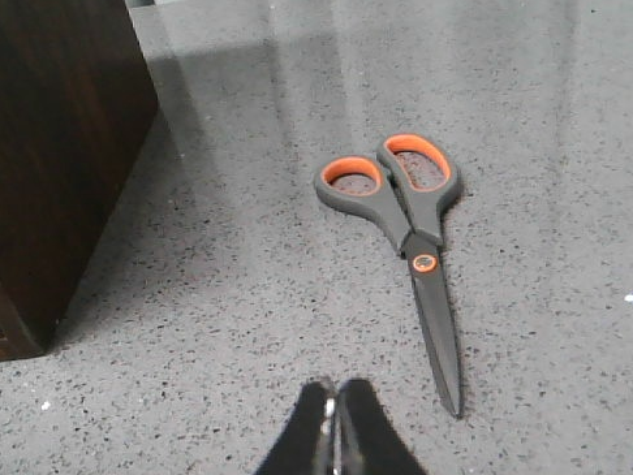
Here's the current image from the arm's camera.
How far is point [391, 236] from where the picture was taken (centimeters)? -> 32.4 cm.
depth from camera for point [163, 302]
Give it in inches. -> 12.6 in.
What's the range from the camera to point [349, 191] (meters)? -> 0.370 m.
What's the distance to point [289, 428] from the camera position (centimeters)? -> 9.3 cm.
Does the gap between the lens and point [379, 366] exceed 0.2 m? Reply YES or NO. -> YES.
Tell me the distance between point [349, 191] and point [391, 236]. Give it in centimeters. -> 5.6 cm.
